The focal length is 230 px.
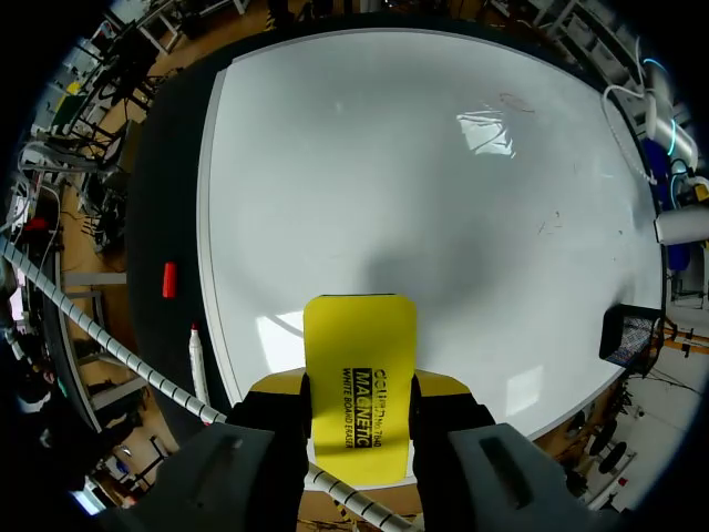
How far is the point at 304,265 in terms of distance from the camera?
0.189 m

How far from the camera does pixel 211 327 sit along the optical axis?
19.1cm

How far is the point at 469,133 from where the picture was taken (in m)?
0.187

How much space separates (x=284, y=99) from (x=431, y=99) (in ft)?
0.513

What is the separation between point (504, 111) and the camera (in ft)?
0.610

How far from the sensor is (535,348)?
18.5 centimetres

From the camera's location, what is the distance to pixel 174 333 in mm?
198

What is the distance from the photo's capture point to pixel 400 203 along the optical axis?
0.617 feet

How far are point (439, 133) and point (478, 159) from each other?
4.5cm

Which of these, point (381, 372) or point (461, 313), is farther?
point (461, 313)

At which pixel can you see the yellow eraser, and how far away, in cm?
(360, 378), 9.0 cm

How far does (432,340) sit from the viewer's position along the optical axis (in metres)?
0.187

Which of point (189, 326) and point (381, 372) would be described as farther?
point (189, 326)

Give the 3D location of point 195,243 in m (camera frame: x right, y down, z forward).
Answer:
(-0.169, -0.029, 0.195)

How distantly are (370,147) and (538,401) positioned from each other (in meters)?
0.335

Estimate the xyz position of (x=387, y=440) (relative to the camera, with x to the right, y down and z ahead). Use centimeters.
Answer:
(1.2, 7.8, 8.7)

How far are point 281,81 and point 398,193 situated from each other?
0.196 m

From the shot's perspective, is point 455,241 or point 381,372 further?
point 455,241
